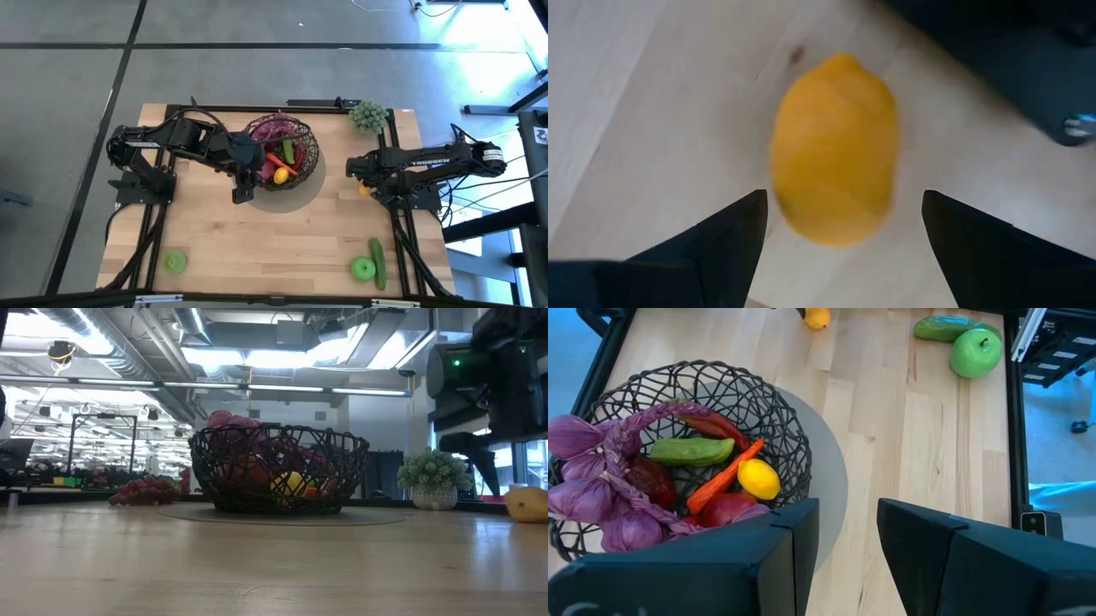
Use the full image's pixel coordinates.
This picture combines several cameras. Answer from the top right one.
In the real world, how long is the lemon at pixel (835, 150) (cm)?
about 7.5 cm

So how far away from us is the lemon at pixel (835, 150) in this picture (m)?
about 0.096 m

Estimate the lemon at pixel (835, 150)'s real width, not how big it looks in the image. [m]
about 0.048 m

